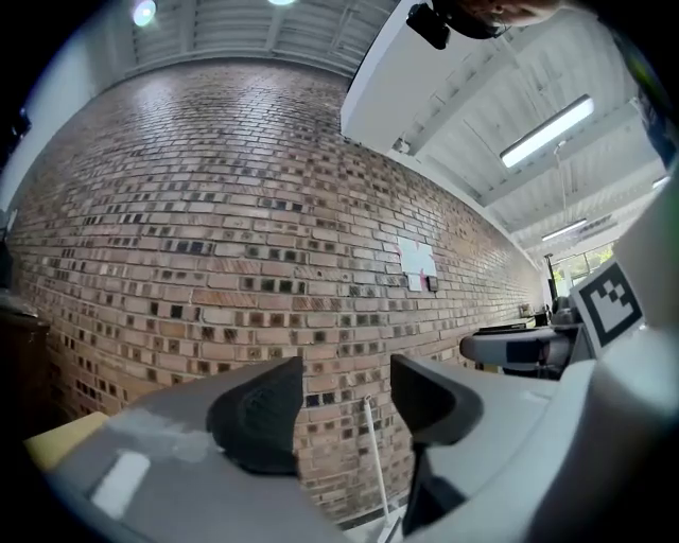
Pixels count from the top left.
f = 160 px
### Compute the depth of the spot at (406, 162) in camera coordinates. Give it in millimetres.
~1221 millimetres

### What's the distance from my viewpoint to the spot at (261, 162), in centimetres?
~66.2 centimetres

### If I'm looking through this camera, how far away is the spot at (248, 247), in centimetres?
~55.0 centimetres

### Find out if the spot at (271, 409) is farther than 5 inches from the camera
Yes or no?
no

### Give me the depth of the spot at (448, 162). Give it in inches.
~58.6 inches

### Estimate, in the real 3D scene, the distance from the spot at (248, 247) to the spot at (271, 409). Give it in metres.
~0.619 metres

